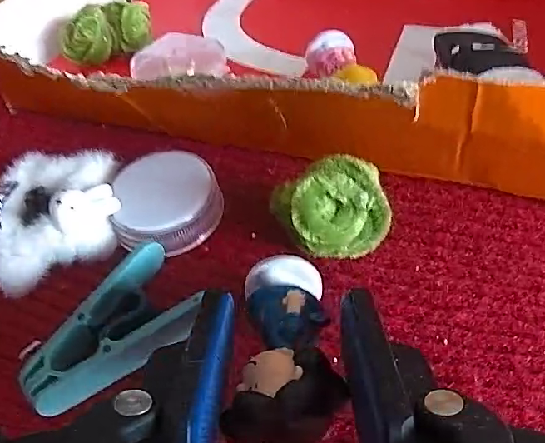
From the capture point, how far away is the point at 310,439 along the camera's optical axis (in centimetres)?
10.1

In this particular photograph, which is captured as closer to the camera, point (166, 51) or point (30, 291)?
point (30, 291)

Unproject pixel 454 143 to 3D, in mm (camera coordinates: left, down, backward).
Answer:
(-54, -22, -145)

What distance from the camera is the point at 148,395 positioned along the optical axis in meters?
0.083

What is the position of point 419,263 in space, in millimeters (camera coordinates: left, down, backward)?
(-44, 13, -151)

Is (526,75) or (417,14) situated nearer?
(526,75)

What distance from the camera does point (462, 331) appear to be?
0.134m

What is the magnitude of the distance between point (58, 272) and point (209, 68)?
0.103m

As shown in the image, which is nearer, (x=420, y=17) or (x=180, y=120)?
(x=180, y=120)

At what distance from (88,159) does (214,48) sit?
0.074 metres

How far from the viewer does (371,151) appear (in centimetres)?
16.4

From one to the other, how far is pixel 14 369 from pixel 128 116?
107 millimetres

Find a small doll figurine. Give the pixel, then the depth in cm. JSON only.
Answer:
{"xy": [287, 357], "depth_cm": 10.4}

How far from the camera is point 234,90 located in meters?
0.143

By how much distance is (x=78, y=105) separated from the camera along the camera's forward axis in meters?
0.204

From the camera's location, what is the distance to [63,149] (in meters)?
0.206

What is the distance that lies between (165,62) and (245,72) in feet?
0.120

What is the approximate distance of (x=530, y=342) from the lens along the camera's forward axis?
0.420 ft
